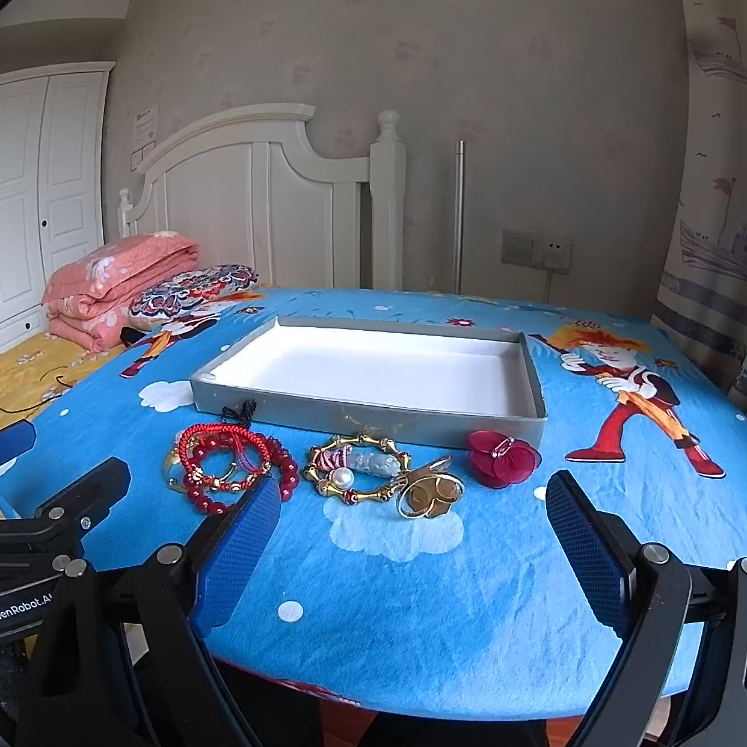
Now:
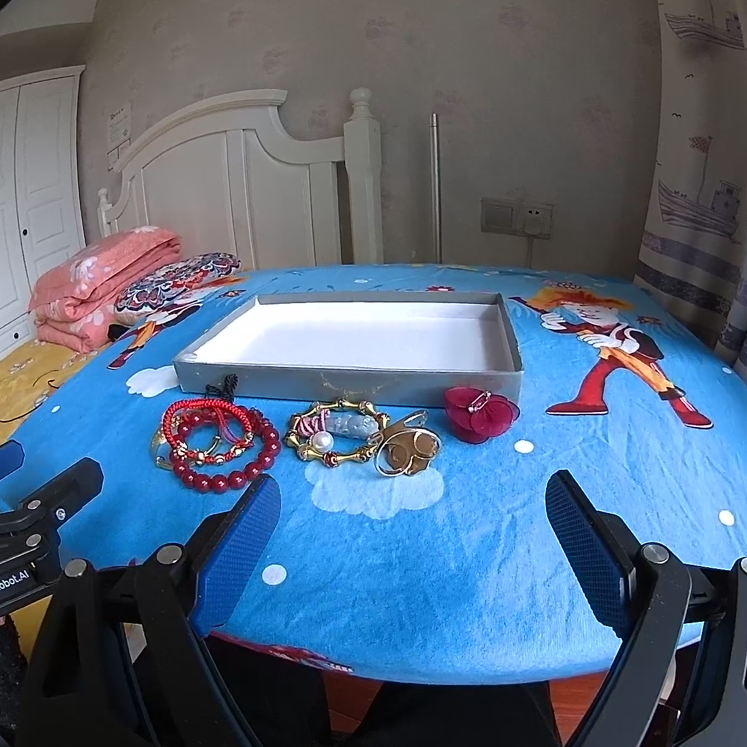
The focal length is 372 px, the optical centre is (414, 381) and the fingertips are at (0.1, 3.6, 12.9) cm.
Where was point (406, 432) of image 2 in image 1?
[430, 478]
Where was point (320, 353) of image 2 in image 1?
[341, 384]
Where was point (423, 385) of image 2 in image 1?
[446, 426]
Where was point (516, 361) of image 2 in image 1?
[538, 406]
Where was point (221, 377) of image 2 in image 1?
[238, 401]
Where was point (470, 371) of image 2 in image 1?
[493, 416]
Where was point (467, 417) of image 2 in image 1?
[490, 462]
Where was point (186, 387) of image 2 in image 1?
[202, 406]
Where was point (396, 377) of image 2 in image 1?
[419, 416]
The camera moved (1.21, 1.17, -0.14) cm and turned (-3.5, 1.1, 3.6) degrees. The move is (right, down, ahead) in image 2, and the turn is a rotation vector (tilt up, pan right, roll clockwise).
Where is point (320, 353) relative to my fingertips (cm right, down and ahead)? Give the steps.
In image 1: (341, 384)
Lens distortion: small
With the camera's turn undone = (341, 384) rotated by (3.5, -1.1, -3.6) degrees = (333, 366)
Shift in x = 333 − 320 = 13 px
Pixels from centre = 333 − 414 = -81 px
Depth = (focal length × move right − pixels from centre × move ahead) / shift = (372 × 1.21 − (-81) × (-0.14)) / 13 = (450.12 − 11.34) / 13 = 438.78 / 13 = 33.8 cm
Right of the camera ≈ -8.8 cm
Down from the camera ≈ -2.6 cm
Offset = (right, down, depth) − fingertips = (-8.8, -2.6, 33.8) − (0.1, 3.6, 12.9) = (-8.9, -6.2, 20.9) cm
Would the fingertips close on that exact spot? no
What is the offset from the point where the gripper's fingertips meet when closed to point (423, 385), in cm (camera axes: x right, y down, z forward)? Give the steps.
In image 1: (446, 426)
Lens distortion: small
With the camera's turn undone = (446, 426) rotated by (3.5, -1.1, -3.6) degrees = (441, 401)
Shift in x = 441 − 423 = 18 px
Pixels from centre = 441 − 414 = 27 px
Depth = (focal length × move right − pixels from centre × move ahead) / shift = (372 × 1.21 − 27 × (-0.14)) / 18 = (450.12 − (-3.78)) / 18 = 453.9 / 18 = 25.2 cm
Right of the camera = (x − centre x) × depth / focal length = (423 − 414) × 25.2 / 372 = 0.6 cm
Down from the camera = (y − centre y) × depth / focal length = (385 − 381) × 25.2 / 372 = 0.3 cm
Offset = (right, down, depth) − fingertips = (0.6, 0.3, 25.2) − (0.1, 3.6, 12.9) = (0.5, -3.3, 12.3) cm
Would the fingertips close on that exact spot? no
